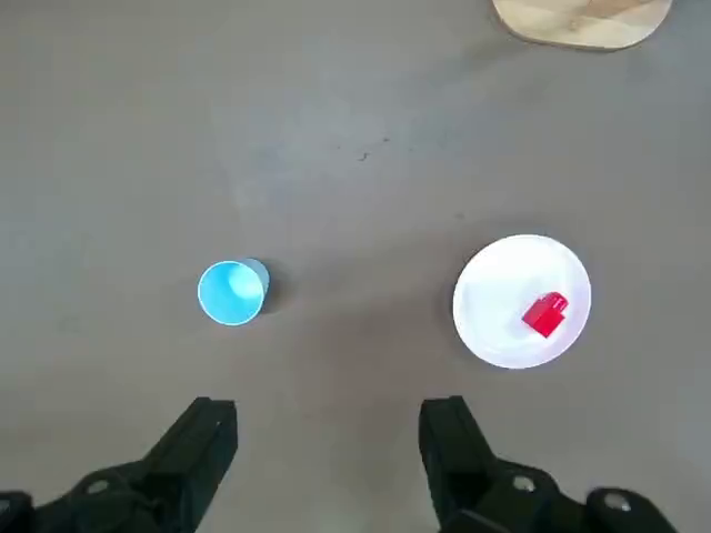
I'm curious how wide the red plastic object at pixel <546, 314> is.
approx. 5.5 centimeters
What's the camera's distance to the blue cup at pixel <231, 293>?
approx. 56.6 centimeters
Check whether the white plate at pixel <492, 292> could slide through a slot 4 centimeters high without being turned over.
yes
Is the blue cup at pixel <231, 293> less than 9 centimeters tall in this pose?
yes
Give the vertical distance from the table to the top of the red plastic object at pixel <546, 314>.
approx. 2.7 centimeters
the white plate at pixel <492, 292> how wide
approx. 18.6 centimeters
